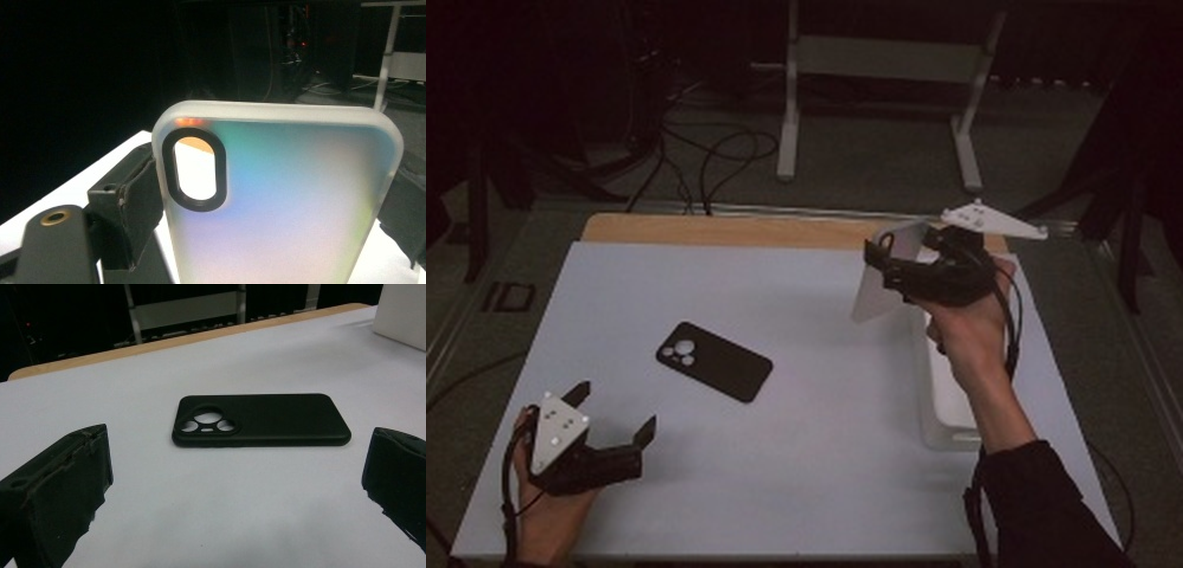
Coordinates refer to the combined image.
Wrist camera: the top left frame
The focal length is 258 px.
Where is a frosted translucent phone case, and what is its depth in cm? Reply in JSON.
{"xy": [278, 200], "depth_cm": 8.2}
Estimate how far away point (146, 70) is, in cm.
138.1
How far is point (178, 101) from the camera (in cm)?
164.1
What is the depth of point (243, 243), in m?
0.092
